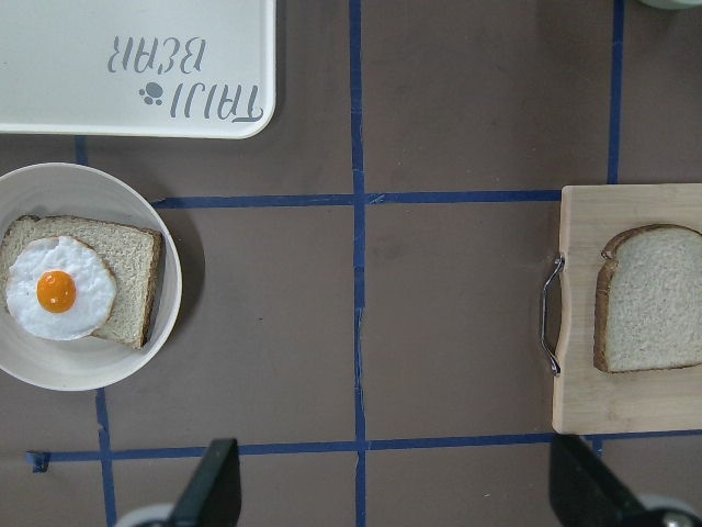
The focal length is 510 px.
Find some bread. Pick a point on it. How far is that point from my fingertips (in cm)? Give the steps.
Where the fingertips would meet: pixel (391, 450), depth ~ 16.0 cm
Bread: pixel (649, 279), depth ~ 46.2 cm
Forward = object depth - fingertip depth = 46.2 - 16.0 = 30.2 cm
Right of the fingertips ~ 25.6 cm
Down from the fingertips ~ -4.2 cm
Straight-line distance = sqrt(forward**2 + right**2 + down**2) = sqrt(30.2**2 + 25.6**2 + (-4.2)**2) = 39.8 cm
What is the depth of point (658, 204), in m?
0.47
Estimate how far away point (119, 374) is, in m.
0.45
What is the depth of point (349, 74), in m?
0.45
